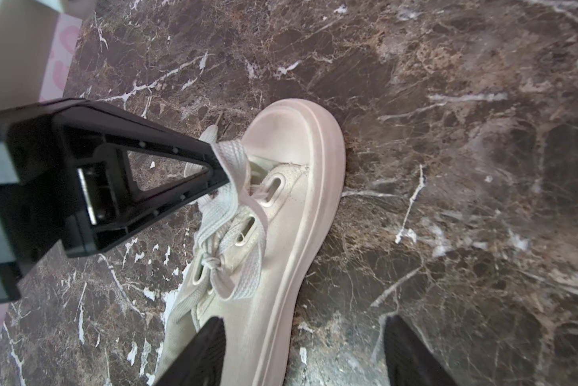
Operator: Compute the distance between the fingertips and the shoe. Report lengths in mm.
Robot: about 98 millimetres
